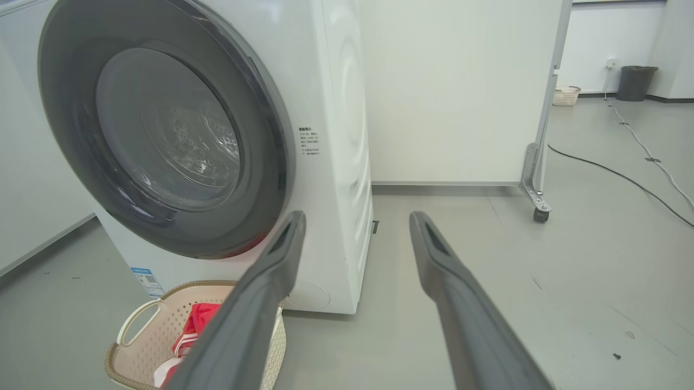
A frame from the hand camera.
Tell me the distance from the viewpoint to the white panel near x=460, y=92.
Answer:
I'd say 86.0 cm.
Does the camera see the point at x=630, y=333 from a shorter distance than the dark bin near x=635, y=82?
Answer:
Yes.
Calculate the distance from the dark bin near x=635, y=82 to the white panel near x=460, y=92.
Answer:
Estimated: 240.4 cm.
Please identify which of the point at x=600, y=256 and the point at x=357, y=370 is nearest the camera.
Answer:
It's the point at x=357, y=370.
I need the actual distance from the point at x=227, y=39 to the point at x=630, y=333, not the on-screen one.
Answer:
roughly 91.3 cm
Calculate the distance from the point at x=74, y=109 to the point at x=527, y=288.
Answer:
About 103.4 cm, straight-line.
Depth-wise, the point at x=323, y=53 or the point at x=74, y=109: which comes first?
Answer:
The point at x=323, y=53, I think.
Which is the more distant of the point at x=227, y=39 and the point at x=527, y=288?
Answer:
The point at x=527, y=288 sits farther back.
